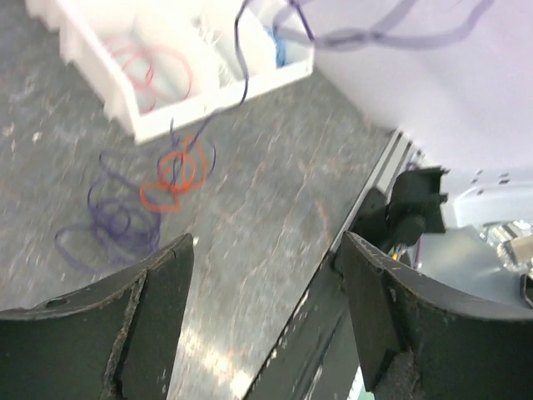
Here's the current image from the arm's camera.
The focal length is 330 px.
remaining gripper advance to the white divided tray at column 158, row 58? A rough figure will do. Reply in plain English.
36 centimetres ahead.

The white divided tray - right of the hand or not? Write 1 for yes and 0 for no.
0

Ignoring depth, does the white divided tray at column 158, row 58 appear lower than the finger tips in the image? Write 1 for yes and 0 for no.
0.

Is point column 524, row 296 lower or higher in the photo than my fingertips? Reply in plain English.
Point column 524, row 296 is lower in the photo.

